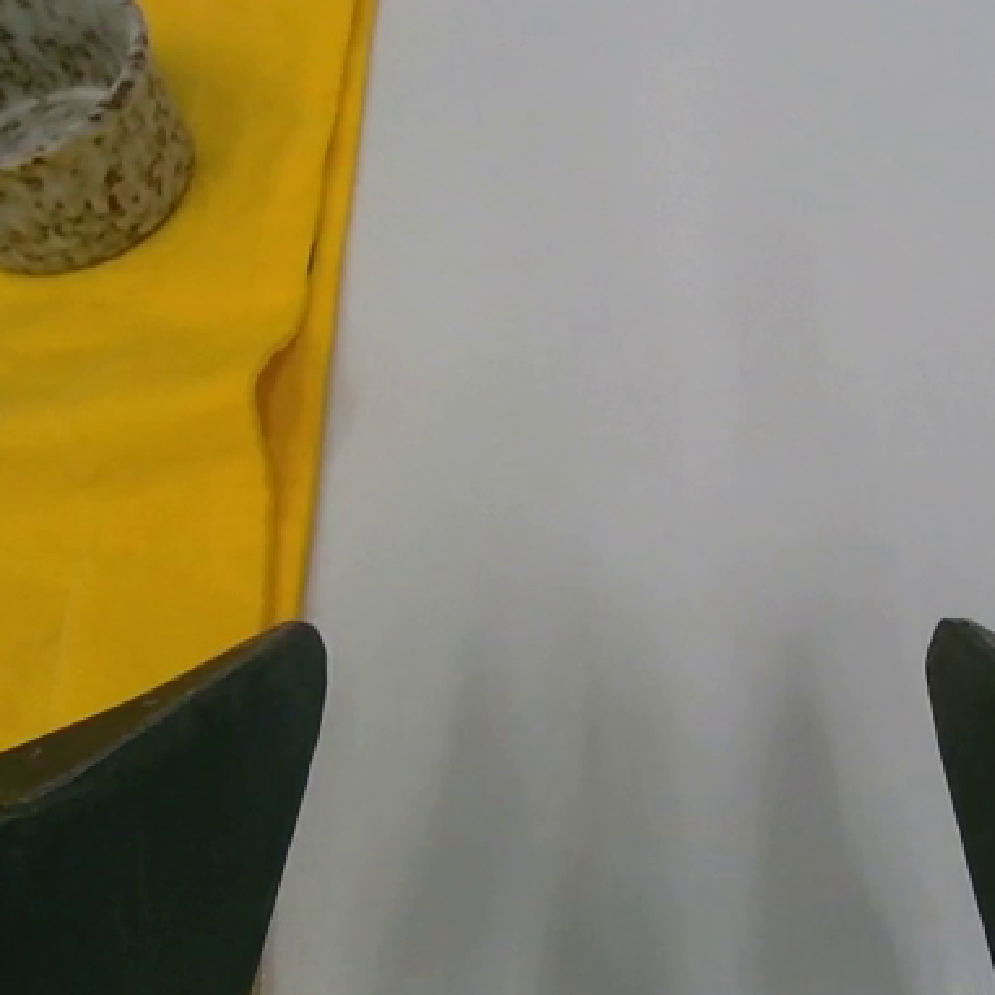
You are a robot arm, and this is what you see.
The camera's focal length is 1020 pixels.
Projected onto the approach axis, the distance from the fingertips to the speckled cup near (3, 89) comes to 17.7 cm.
The off-center distance of the speckled cup near (3, 89) from the gripper centerline is 16.7 cm left.
